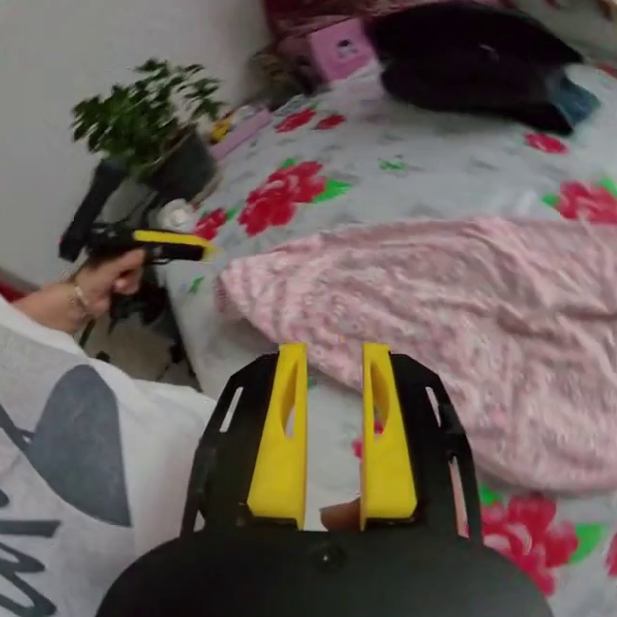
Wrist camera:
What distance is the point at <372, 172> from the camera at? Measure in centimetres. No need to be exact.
39 centimetres
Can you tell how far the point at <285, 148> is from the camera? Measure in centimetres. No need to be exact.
57 centimetres
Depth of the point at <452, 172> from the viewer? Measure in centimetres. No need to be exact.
32 centimetres
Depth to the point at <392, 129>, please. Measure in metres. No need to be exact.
0.43 metres
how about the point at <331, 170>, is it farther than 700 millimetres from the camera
no
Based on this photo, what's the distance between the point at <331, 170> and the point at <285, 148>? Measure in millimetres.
207 millimetres
